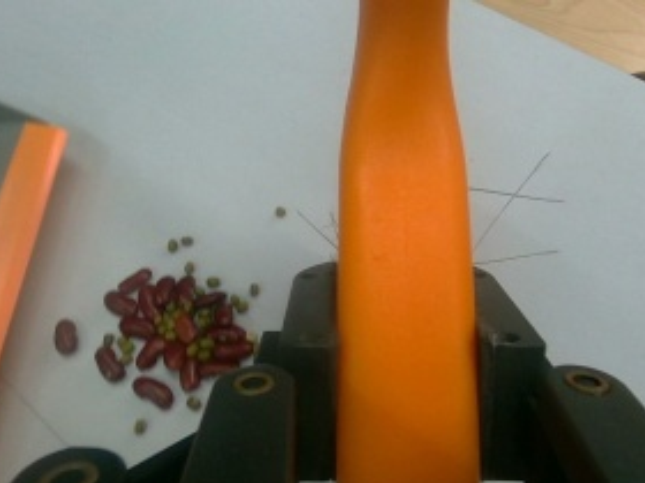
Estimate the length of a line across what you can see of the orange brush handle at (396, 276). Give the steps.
Actual size ≈ 2.2 cm
Endpoints: (339, 276), (471, 276)
Size in pixels = 471 − 339 = 132 px
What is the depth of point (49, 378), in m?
0.190
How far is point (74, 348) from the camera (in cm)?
19.5
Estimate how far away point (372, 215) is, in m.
0.088
